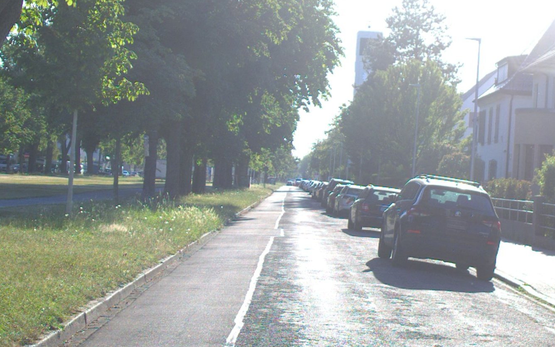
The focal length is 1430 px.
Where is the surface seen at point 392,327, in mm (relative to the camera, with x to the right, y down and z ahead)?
(1266, 1675, 15631)

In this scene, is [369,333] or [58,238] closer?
[369,333]

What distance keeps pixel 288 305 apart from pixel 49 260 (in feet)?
14.0

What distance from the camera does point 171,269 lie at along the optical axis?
23.7m

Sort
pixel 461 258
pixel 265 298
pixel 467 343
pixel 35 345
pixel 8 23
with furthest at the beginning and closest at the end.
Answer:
pixel 461 258
pixel 8 23
pixel 265 298
pixel 467 343
pixel 35 345

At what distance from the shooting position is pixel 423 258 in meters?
25.3

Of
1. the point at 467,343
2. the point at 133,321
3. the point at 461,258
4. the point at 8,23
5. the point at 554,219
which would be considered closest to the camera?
the point at 467,343

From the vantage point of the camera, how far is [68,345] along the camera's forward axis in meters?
13.0

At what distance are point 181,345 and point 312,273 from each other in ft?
34.1

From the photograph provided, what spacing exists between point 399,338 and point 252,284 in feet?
23.7

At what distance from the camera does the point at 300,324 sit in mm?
15739

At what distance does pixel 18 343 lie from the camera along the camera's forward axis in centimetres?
1191

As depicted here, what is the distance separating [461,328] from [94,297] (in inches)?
163

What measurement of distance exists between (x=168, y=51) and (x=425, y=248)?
1985 cm

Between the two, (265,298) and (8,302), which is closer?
(8,302)

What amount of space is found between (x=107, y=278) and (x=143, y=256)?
5085mm

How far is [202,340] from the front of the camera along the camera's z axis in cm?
1391

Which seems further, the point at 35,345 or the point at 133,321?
the point at 133,321

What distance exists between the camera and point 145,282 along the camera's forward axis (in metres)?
20.0

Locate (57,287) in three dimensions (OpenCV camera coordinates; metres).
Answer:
(-2.49, 1.28, 16.20)

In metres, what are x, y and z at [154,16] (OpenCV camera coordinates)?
(-3.61, -4.56, 42.03)

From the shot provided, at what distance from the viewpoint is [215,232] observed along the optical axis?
36134mm

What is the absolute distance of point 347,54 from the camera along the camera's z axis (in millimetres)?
72012
